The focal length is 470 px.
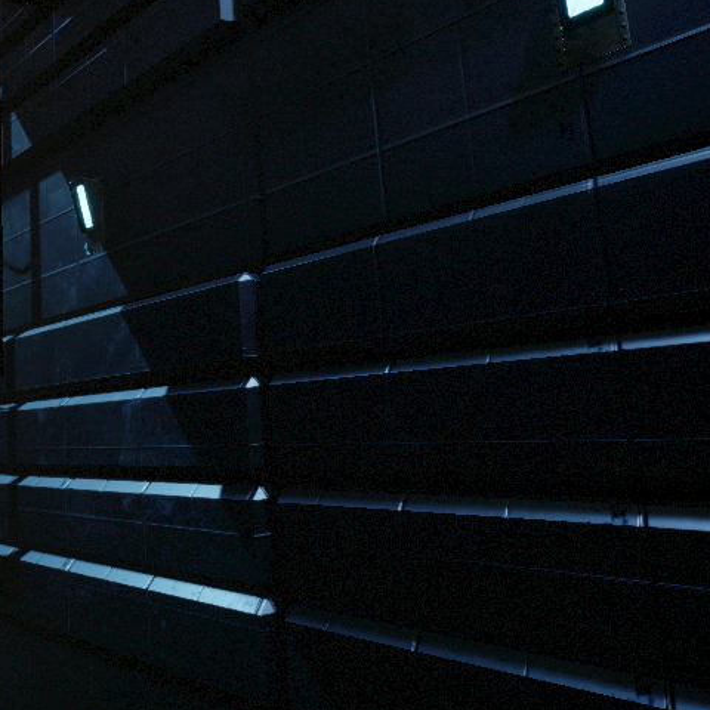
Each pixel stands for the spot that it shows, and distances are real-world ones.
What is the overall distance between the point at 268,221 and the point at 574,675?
13.2 feet

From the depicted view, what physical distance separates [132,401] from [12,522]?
3071 millimetres

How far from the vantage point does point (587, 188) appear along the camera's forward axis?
2607mm

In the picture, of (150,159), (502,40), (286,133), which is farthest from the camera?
(150,159)

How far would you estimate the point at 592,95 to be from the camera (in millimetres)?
2758

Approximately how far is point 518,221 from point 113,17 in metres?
5.50

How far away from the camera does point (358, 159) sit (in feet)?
12.3

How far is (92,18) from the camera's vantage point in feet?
18.5

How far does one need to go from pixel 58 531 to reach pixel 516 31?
6899mm

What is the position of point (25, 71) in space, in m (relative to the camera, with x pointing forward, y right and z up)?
(6.58, -4.46, 3.88)

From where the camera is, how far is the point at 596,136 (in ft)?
9.03

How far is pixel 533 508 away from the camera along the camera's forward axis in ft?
9.46

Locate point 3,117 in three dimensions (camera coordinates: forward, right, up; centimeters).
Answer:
(718, -514, 352)

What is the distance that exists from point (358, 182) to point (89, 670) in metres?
6.30

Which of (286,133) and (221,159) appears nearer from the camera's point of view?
(286,133)

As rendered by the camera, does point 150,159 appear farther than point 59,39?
No

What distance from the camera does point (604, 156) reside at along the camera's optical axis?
2.73 m

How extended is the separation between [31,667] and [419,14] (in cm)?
876

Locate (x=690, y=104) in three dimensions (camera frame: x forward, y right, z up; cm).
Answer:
(247, 191, 143)

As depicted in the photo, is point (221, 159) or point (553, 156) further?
point (221, 159)

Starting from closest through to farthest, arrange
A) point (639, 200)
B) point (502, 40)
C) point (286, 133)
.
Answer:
1. point (639, 200)
2. point (502, 40)
3. point (286, 133)

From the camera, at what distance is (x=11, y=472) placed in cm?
717

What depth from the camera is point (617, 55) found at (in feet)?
8.76
